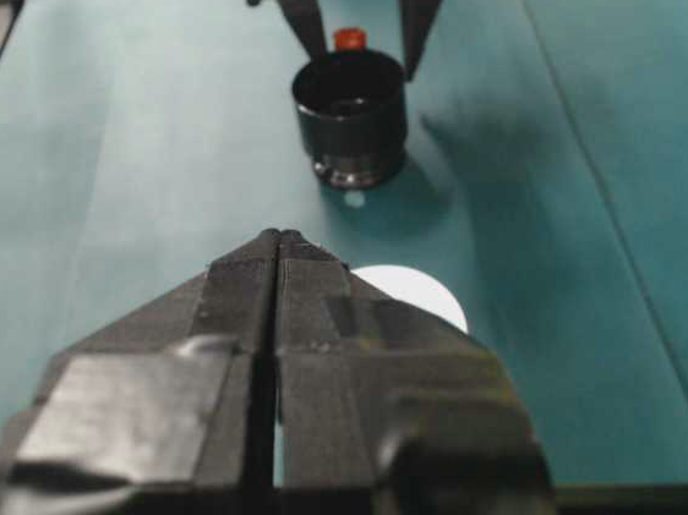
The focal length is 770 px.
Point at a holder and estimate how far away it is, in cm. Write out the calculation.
Location: (350, 118)
Edge pixels: (340, 49), (370, 187)
Apparent size = √((370 - 340)² + (187 - 49)²) = 141 px
Physical size ≈ 9.1 cm
Distance from the camera = focal length × physical size / apparent size = 770 × 9.1 / 141 = 49.7 cm
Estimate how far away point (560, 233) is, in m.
0.45
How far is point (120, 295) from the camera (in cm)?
47.5
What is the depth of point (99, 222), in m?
0.52
